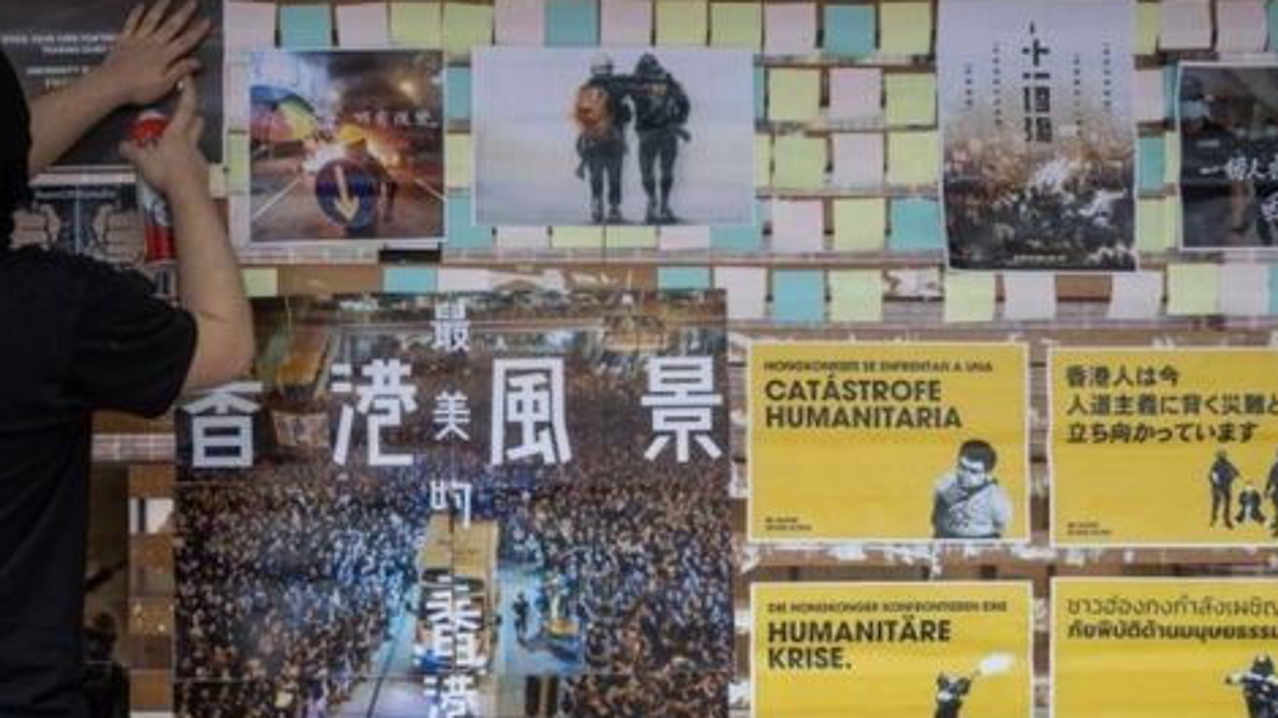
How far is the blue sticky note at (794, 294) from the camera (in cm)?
346.1
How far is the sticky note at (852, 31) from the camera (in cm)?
346.9
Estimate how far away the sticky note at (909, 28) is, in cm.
347.5
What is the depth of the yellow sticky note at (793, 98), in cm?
346.9
